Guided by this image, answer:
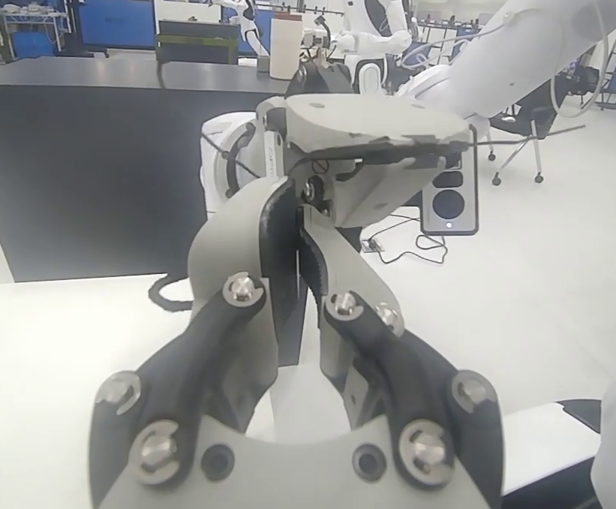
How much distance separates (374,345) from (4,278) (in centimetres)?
196.4

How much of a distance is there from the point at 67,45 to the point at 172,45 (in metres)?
3.832

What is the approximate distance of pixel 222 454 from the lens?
0.228 ft

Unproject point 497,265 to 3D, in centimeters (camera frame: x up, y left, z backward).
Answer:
(-6.0, -103.9, -198.1)

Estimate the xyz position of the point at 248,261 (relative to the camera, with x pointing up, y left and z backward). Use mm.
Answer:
(-2, 17, -104)

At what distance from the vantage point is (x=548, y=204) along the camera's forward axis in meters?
2.652

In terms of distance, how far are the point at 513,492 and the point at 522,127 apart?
9.572 feet

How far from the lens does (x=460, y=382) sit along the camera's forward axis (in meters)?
0.078

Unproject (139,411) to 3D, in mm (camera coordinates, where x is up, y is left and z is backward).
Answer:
(-31, 34, -73)

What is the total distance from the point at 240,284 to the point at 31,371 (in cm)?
49.4

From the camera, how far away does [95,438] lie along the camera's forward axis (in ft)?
0.232

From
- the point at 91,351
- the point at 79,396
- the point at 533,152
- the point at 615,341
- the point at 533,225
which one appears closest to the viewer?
the point at 79,396

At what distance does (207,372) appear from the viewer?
8.1 cm

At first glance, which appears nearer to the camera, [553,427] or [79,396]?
[79,396]

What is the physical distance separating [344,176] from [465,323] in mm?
1678

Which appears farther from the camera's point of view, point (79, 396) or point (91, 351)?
point (91, 351)

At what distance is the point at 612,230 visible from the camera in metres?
2.404

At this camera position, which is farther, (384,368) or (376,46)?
(376,46)

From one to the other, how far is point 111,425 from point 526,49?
0.416 m

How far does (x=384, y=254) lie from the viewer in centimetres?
195.0

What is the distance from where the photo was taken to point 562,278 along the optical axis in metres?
1.940

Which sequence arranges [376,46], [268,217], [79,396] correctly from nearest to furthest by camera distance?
[268,217], [79,396], [376,46]

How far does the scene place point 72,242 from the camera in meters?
0.815
